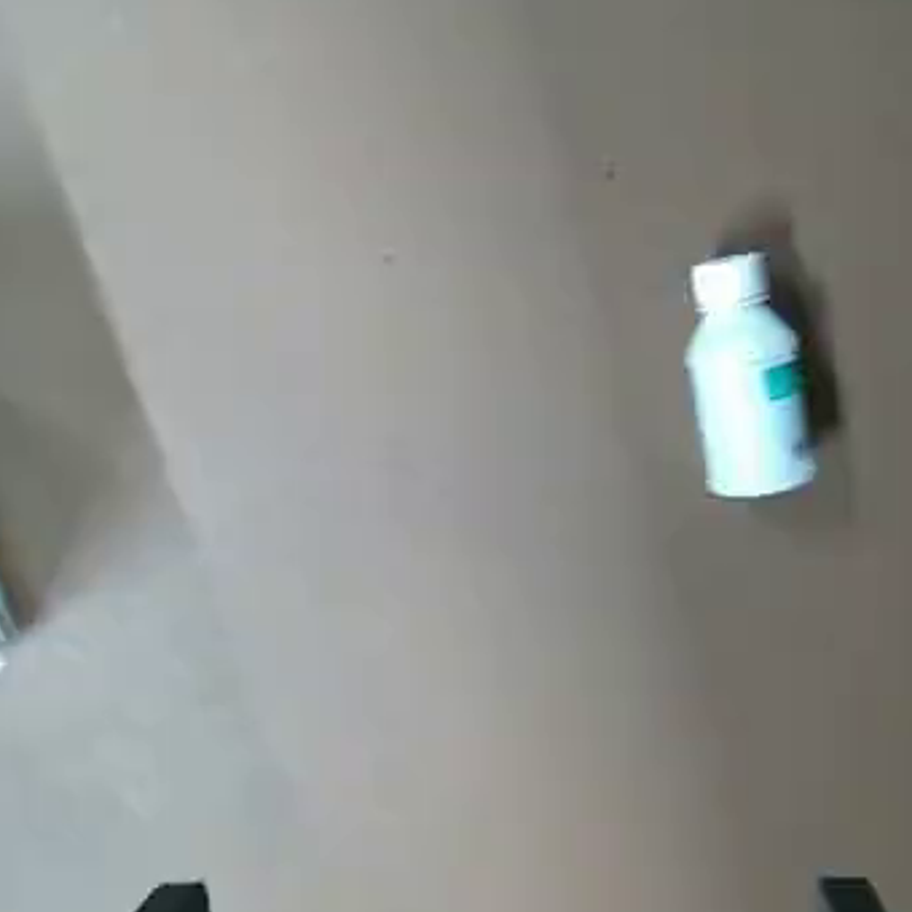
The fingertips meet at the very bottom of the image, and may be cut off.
Gripper-to-disinfectant at pixel <744, 384> alignment offset, please.
A. left: 7.7 centimetres, then up: 8.1 centimetres
B. left: 7.7 centimetres, then down: 8.1 centimetres
C. right: 7.7 centimetres, then down: 8.1 centimetres
D. right: 7.7 centimetres, then up: 8.1 centimetres
D. right: 7.7 centimetres, then up: 8.1 centimetres
How far is the disinfectant at pixel <744, 384> beyond where the jaws currently end, along the gripper axis?
A. 20.0 centimetres
B. 13.5 centimetres
C. 43.6 centimetres
D. 29.5 centimetres
D. 29.5 centimetres
